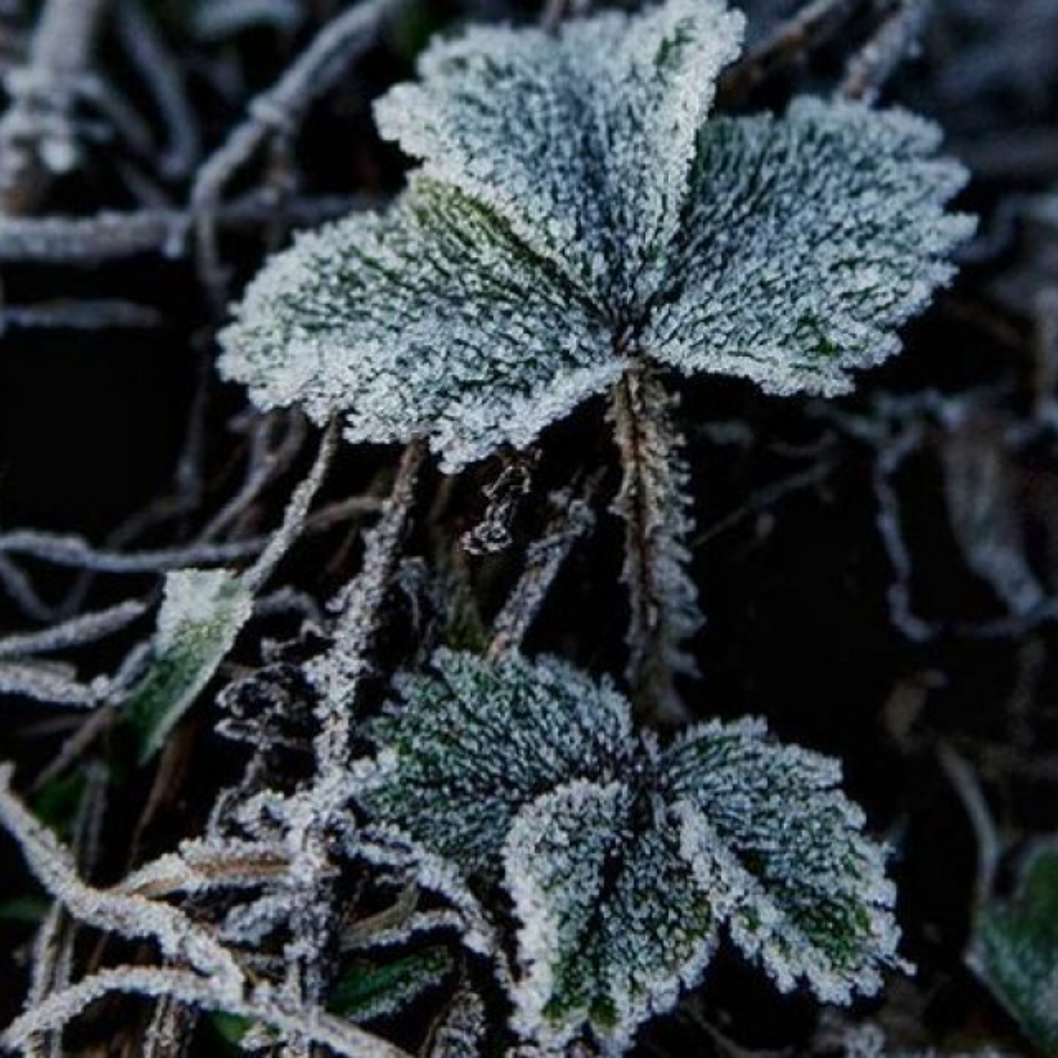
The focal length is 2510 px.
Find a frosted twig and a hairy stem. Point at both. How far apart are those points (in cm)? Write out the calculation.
Frosted twig: pixel (339, 745), depth ≈ 19.2 cm
Hairy stem: pixel (656, 540), depth ≈ 20.2 cm
Difference in the image plane ≈ 2.9 cm
Depth difference = 20.2 − 19.2 = 1.0 cm
Total distance = √(difference in the image plane² + depth difference²) = √(2.9² + 1.0²) = 3.1 cm
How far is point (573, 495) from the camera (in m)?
0.202
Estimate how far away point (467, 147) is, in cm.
19.9
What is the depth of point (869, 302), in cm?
19.3
